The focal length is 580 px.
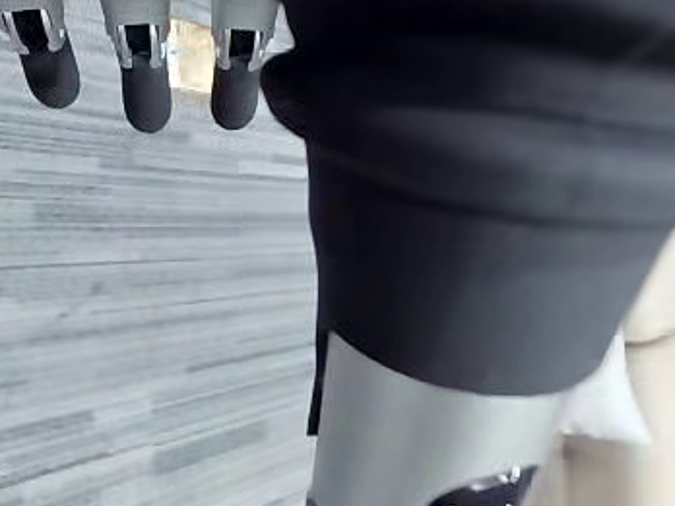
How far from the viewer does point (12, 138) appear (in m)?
0.584

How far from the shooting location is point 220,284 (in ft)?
2.707

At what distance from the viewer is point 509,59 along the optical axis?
0.050 meters

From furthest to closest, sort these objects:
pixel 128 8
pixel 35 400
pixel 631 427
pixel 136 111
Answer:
1. pixel 631 427
2. pixel 35 400
3. pixel 136 111
4. pixel 128 8

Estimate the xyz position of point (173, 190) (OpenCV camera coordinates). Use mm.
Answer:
(-221, -83, 759)

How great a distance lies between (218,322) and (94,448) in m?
0.228

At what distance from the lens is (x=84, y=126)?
2.134 ft

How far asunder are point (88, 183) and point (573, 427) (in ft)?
3.576

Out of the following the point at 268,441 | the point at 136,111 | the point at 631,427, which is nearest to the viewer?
the point at 136,111

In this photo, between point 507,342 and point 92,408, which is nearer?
point 507,342

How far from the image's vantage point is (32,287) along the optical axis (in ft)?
2.002

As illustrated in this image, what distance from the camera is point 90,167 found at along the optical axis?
2.157ft

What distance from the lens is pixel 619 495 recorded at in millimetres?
1303

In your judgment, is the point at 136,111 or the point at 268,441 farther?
the point at 268,441

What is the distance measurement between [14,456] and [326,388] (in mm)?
657

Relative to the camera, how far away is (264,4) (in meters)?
0.124

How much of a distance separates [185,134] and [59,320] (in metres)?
0.296

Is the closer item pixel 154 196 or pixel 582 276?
pixel 582 276

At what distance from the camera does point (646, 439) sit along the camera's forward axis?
1.258 metres

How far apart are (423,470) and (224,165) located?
2.595ft

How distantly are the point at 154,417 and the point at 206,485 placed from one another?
0.136 meters

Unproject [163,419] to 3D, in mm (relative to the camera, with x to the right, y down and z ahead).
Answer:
(-226, 215, 753)

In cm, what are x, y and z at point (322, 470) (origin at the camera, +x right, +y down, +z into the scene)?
(-0.2, 2.9, 8.3)
